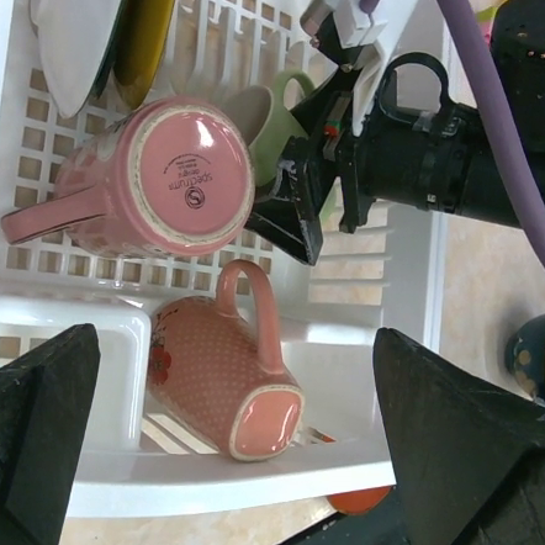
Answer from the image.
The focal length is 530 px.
Toward the yellow plate at <148, 5>, how far does the pink mug at <221, 381> need to go in each camera direction: left/right, up/down, forward/back? Use cm. Positive means right and up and forward.
Answer:
(-3.5, 19.4, -4.1)
Considering only the image's vertical axis, to reach the pink handle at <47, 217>, which way does the yellow plate at <148, 5> need to move?
Answer:
down
So in this frame, is the gripper off to the right or the left of the pink handle?
Answer:
right
Is it true that advancing the gripper 30 cm would make its fingertips overshoot the pink handle? (Y/N)
Answer:
Y
